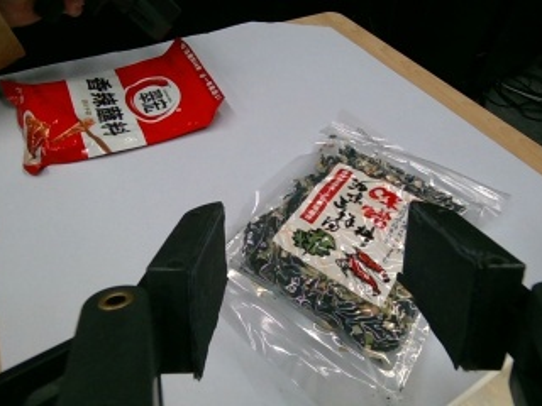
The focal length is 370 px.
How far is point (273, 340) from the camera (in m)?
0.264
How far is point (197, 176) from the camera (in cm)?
36.4
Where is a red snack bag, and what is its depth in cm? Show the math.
Pixel: (109, 112)
Endpoints: (20, 126), (210, 78)
Size in the image = √((210 − 20)² + (126 − 78)²) = 196 px
Real size ≈ 20.7 cm
Distance from the camera = focal length × real size / size in the image = 370 × 20.7 / 196 = 39.1 cm
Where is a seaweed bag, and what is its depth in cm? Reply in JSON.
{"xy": [315, 251], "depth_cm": 29.6}
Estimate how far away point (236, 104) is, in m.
0.444
